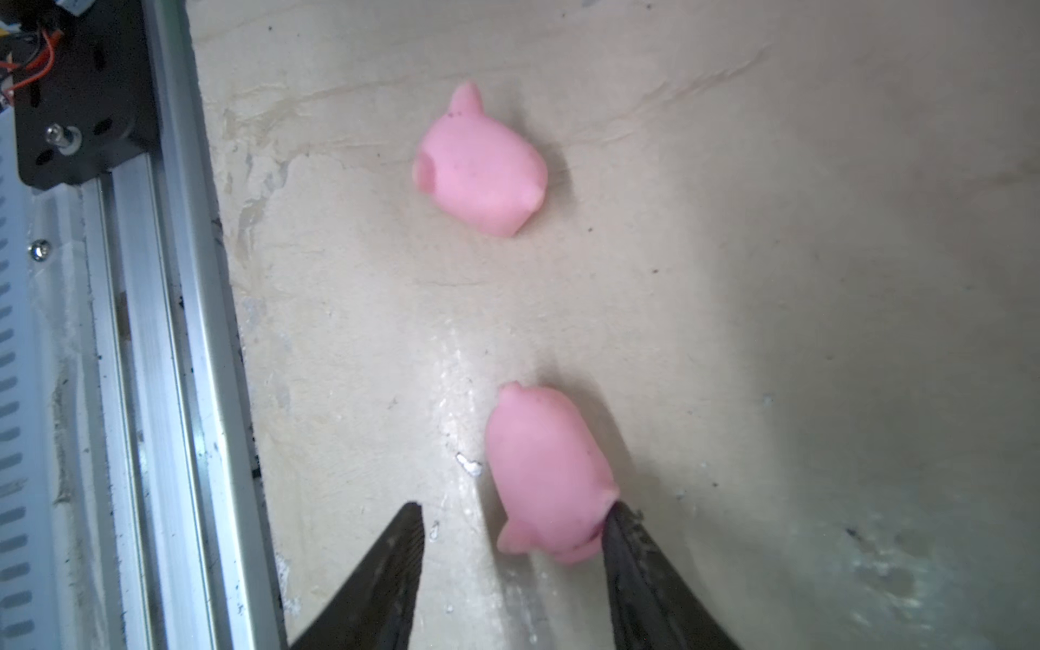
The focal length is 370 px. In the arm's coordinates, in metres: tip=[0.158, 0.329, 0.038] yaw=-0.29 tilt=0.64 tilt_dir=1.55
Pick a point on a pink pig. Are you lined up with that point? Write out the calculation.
Pink pig: pixel (546, 466)
Spot straight below the gripper: (514, 521)
Error right in the picture ~ 0.009 m
Error up in the picture ~ 0.014 m
Picture right, in the arm's axes = (cos(yaw), sin(yaw)) = (cos(-0.29), sin(-0.29)) = (0.958, -0.286)
Picture up, in the arm's axes = (-sin(yaw), cos(yaw)) = (0.286, 0.958)
Move = error right * picture right + error up * picture up = 0.009 * (0.958, -0.286) + 0.014 * (0.286, 0.958) = (0.013, 0.011) m
New position = tip + move = (0.158, 0.329) + (0.013, 0.011) = (0.171, 0.340) m
Length of the move = sqrt(0.013**2 + 0.011**2) = 0.017 m
Lined up (within 0.02 m)? 0.017 < 0.02, so yes
